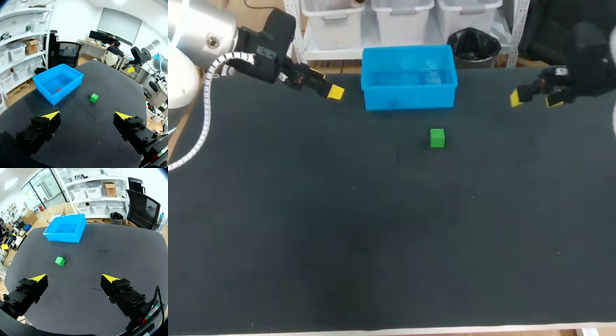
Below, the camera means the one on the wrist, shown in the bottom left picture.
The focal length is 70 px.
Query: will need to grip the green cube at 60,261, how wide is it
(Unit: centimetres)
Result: 4.2 cm
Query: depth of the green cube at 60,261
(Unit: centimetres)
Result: 30.7 cm
